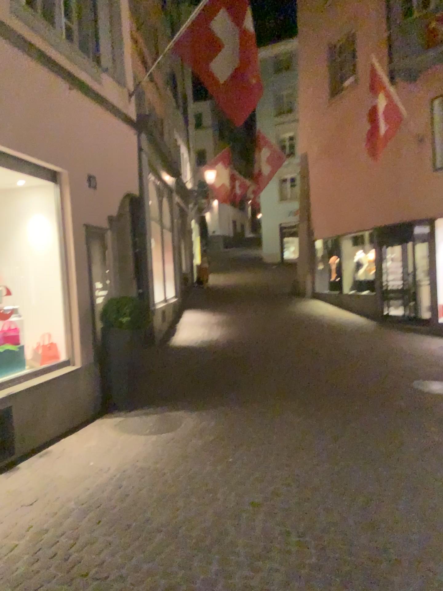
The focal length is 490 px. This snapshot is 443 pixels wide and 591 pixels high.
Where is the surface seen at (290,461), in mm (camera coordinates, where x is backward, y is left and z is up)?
(-4055, -582, -1431)

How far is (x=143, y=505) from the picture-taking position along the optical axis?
10.7 ft

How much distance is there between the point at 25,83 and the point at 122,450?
3.38 metres

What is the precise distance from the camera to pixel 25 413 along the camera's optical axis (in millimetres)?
4324

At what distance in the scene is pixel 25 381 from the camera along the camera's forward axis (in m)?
4.43

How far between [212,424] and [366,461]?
148 centimetres

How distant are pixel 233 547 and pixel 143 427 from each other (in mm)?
2052

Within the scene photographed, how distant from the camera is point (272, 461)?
4.04m

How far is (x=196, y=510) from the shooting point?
10.6ft

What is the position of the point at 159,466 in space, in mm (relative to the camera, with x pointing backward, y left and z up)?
(-3869, 485, -1402)

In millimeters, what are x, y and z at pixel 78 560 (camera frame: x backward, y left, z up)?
(-2637, 766, -1466)

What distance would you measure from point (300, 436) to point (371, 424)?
874 mm

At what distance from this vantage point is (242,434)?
4602 millimetres

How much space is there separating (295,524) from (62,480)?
5.61ft

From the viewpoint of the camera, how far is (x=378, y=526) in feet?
10.3

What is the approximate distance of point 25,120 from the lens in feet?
14.6

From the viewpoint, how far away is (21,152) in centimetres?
440
